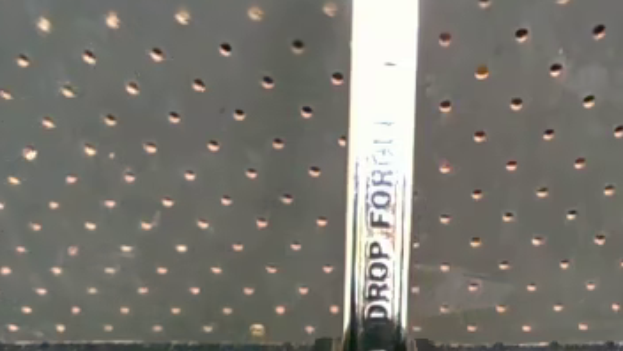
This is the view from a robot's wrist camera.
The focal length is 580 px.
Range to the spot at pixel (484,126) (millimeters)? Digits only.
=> 210
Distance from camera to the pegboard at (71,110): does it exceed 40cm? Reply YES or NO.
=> NO.
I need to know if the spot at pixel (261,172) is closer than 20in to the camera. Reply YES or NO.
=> YES.
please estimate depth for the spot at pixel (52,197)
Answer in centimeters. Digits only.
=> 25.6
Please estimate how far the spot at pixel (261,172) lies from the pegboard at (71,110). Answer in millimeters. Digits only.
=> 76
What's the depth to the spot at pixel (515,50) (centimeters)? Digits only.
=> 19.2
